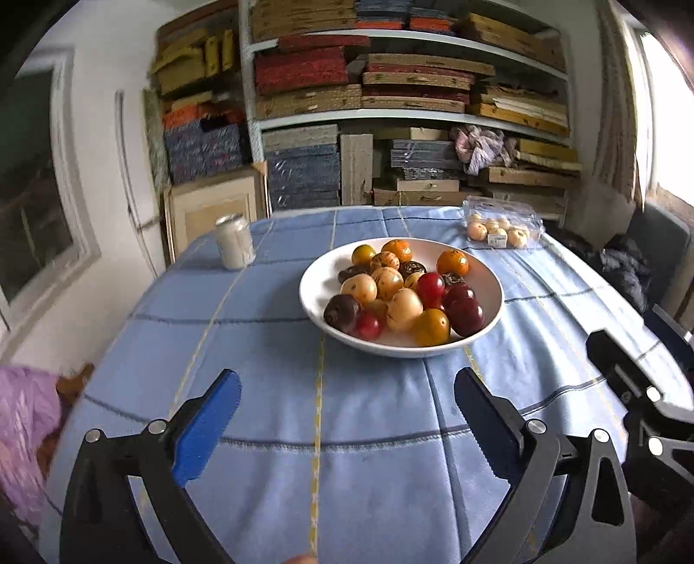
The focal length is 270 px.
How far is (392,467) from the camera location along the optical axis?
175mm

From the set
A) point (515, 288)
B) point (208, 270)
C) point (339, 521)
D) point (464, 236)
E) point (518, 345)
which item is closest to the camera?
point (339, 521)

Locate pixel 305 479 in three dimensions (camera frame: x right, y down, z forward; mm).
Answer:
(-34, 142, 169)

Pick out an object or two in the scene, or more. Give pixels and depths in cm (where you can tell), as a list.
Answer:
- pink cloth (21, 425)
- white bowl (315, 278): 35.8 cm
- white drink can (234, 244): 42.4 cm
- blue checked cloth (347, 477): 17.0 cm

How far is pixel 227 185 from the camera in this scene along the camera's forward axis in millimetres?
1185

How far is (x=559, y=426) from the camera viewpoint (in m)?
0.17

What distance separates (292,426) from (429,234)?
0.45m

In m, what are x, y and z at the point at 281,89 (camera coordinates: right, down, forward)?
(-0.312, -0.963, 0.941)

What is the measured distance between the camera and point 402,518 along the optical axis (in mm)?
138

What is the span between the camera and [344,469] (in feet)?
0.58

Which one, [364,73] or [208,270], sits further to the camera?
[364,73]

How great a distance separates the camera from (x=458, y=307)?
250 millimetres

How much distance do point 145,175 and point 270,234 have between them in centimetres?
119.2

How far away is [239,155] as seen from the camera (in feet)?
4.05

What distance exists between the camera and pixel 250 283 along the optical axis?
1.342 feet

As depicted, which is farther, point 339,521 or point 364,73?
point 364,73

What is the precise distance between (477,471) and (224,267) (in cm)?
48.6

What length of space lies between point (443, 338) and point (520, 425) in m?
0.18
